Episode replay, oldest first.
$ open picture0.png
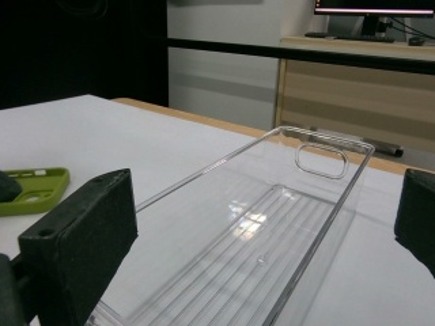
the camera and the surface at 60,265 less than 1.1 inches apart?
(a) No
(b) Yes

a

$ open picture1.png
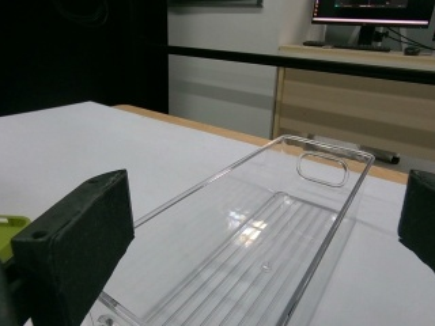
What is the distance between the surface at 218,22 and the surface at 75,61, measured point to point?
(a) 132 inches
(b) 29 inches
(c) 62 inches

b

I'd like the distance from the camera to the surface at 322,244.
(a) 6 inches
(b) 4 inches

a

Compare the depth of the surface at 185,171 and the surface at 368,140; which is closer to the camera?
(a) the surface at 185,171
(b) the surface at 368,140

a

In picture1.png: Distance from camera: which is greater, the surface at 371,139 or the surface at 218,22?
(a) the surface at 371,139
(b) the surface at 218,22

b

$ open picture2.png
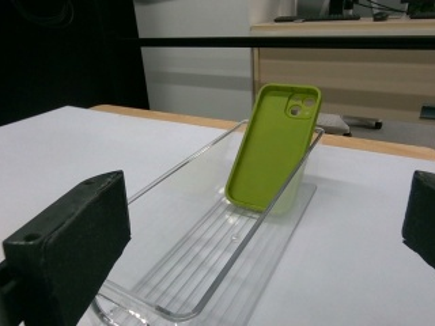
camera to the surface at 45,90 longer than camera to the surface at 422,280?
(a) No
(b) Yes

b

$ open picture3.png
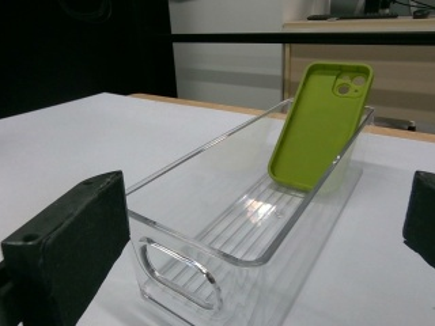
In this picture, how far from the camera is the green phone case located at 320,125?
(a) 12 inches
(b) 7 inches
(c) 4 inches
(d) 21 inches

a

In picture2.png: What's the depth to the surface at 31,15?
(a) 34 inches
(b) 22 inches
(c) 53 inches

c

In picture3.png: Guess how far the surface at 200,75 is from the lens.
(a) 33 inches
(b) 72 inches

b

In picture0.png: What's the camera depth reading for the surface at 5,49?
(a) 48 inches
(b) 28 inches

a

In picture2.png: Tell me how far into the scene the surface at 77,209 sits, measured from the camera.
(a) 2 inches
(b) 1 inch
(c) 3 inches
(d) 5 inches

c

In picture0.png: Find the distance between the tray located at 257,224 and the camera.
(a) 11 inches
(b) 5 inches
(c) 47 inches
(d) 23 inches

a

